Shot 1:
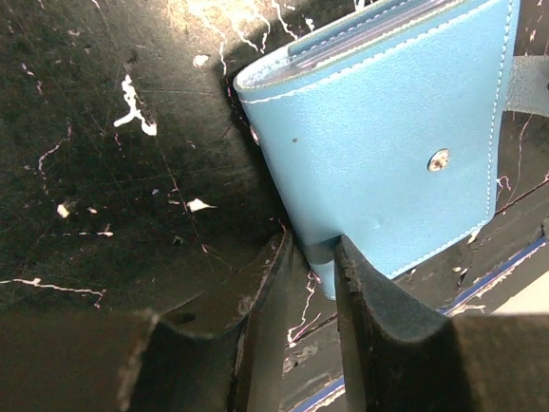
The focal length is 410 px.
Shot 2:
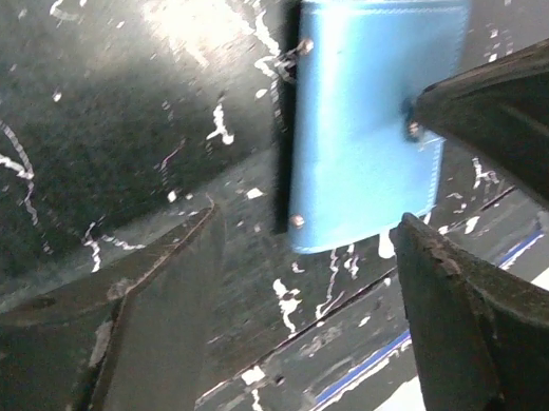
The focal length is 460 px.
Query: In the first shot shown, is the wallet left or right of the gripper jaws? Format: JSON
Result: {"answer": "right"}
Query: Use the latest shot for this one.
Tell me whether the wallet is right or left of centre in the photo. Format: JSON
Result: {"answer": "right"}
